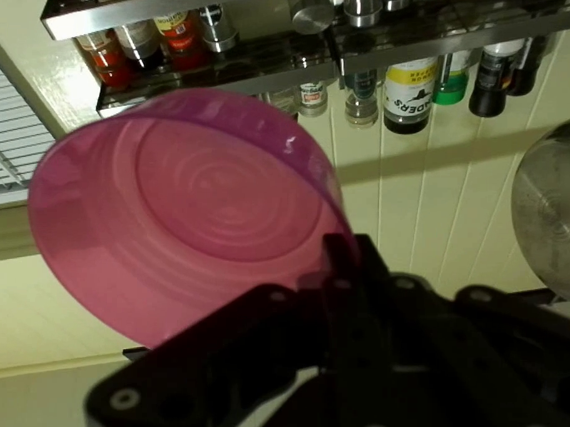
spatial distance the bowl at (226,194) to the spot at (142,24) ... 44 centimeters
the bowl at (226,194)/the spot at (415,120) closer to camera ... the bowl at (226,194)
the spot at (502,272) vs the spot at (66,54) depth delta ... 70 centimeters
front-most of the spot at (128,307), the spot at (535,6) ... the spot at (128,307)
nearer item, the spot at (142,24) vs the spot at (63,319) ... the spot at (142,24)
